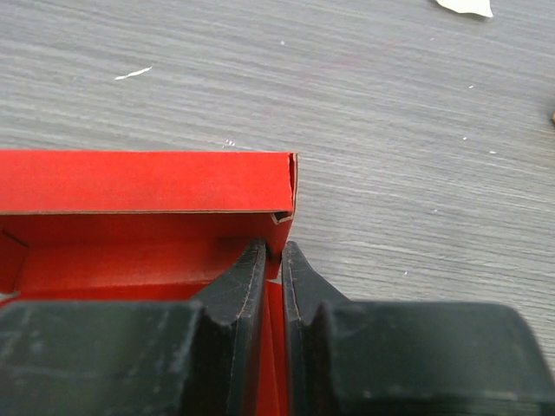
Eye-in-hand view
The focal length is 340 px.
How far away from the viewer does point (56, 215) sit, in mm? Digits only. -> 121
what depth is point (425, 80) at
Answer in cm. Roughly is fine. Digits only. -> 26
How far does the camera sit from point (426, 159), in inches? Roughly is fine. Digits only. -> 9
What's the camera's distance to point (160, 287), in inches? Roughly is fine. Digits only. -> 6
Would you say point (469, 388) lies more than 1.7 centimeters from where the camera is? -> Yep
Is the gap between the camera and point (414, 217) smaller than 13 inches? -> Yep
